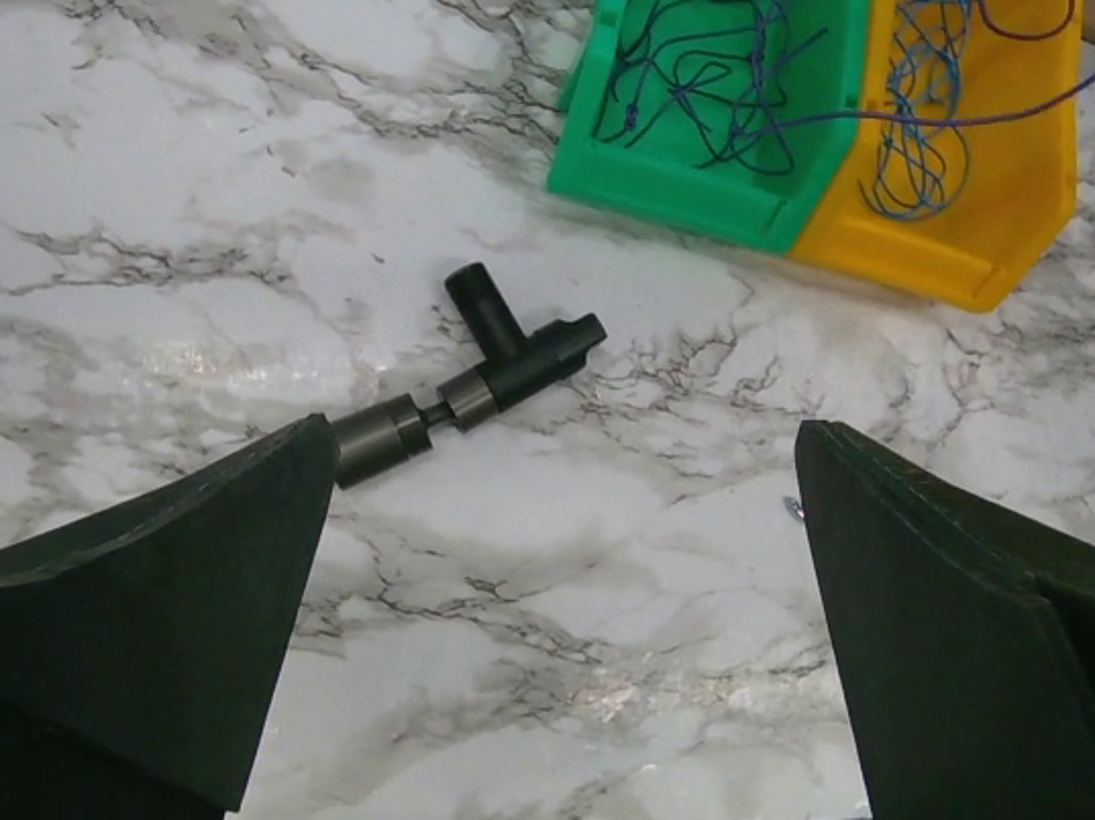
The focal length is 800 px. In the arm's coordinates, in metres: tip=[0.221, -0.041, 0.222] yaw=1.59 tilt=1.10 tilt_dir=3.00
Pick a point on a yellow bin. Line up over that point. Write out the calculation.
Yellow bin: at (963, 258)
Spot straight below the gripper: (446, 476)
Offset right in the picture ≈ 0.243 m
Offset up in the picture ≈ 0.107 m
Picture right, in the arm's axes = (cos(yaw), sin(yaw)) = (cos(1.59), sin(1.59)) = (-0.019, 1.000)
Picture up, in the arm's axes = (-sin(yaw), cos(yaw)) = (-1.000, -0.019)
Move = offset right × picture right + offset up × picture up = 0.243 × (-0.019, 1.000) + 0.107 × (-1.000, -0.019) = (-0.112, 0.241) m
New position = tip + move = (0.221, -0.041) + (-0.112, 0.241) = (0.109, 0.200) m
Distance to move = √((-0.112)² + 0.241²) = 0.266 m
Lined up to begin with (within 0.02 m)? 0.266 ≥ 0.02, so no
